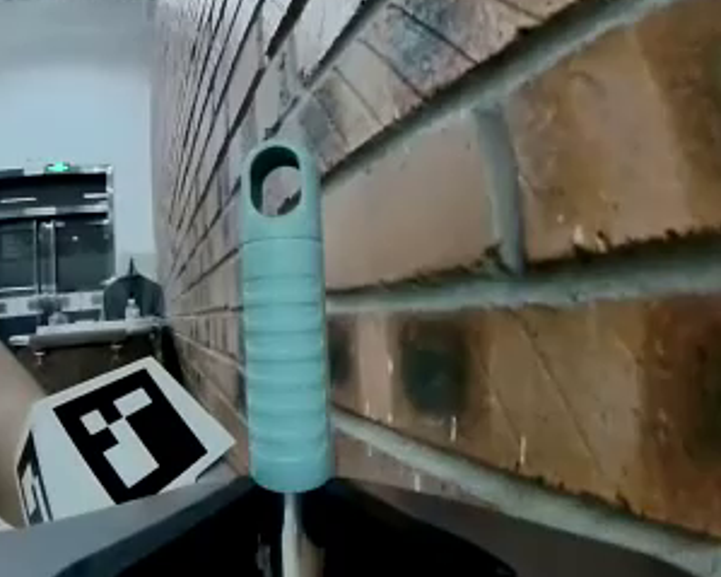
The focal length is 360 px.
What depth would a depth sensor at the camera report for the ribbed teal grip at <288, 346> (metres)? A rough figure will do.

0.1 m

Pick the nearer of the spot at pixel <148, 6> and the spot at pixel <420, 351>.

The spot at pixel <420, 351>

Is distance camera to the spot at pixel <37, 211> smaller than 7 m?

Yes

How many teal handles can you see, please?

There is one teal handle.

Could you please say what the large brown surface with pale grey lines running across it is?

It is a brick wall.

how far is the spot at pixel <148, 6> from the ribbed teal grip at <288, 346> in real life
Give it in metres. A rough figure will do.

6.5 m

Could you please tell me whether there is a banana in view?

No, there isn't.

